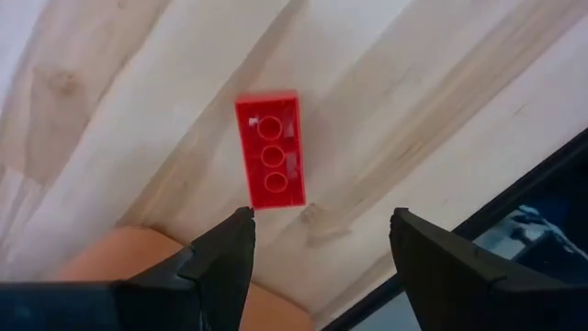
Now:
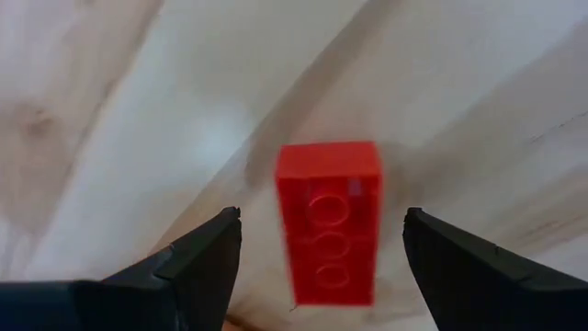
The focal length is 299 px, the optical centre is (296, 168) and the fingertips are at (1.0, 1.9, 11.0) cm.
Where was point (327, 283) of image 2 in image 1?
[273, 188]
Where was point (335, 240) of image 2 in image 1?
[275, 151]
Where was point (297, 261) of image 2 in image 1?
[252, 170]
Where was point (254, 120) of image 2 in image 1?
[221, 81]
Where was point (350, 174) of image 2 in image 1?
[282, 99]
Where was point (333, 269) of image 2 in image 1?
[276, 176]
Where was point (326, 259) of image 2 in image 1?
[271, 168]
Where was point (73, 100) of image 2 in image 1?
[97, 68]
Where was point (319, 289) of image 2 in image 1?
[268, 193]
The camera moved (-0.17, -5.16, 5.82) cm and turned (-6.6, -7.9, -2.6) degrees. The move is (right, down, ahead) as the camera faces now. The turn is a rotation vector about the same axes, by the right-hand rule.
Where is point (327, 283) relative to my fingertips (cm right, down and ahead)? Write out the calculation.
Match in image 1: (273, 188)
Lens distortion: small
With the camera's turn undone = (273, 188) rotated by (6.6, 7.9, 2.6) degrees = (314, 153)
Shift in y = 153 - 283 = -130 px
Pixels from centre = 153 - 168 = -15 px
Depth = (focal length * move down - pixels from centre * move ahead) / shift = (299 * (-5.16) - (-15) * 5.82) / (-130) = (-1542.84 - (-87.3)) / (-130) = -1455.54 / (-130) = 11.2 cm
Right of the camera = (x - centre x) * depth / focal length = (327 - 296) * 11.2 / 299 = 1.2 cm
Down from the camera = (y - centre y) * depth / focal length = (283 - 168) * 11.2 / 299 = 4.3 cm
From the fingertips = (right, down, depth) - fingertips = (1.2, 4.3, 11.2) - (1.0, 1.9, 11.0) = (0.2, 2.4, 0.2) cm
Between the fingers? no
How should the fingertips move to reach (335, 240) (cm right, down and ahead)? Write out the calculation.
Match in image 1: (275, 151)
Lens distortion: small
With the camera's turn undone = (275, 151) rotated by (6.6, 7.9, 2.6) degrees = (318, 116)
Shift in y = 116 - 240 = -124 px
Pixels from centre = 116 - 168 = -52 px
Depth = (focal length * move down - pixels from centre * move ahead) / shift = (299 * (-5.16) - (-52) * 5.82) / (-124) = (-1542.84 - (-302.64)) / (-124) = -1240.2 / (-124) = 10.0 cm
Right of the camera = (x - centre x) * depth / focal length = (335 - 296) * 10.0 / 299 = 1.3 cm
Down from the camera = (y - centre y) * depth / focal length = (240 - 168) * 10.0 / 299 = 2.4 cm
From the fingertips = (right, down, depth) - fingertips = (1.3, 2.4, 10.0) - (1.0, 1.9, 11.0) = (0.3, 0.5, -1.0) cm
Between the fingers? yes
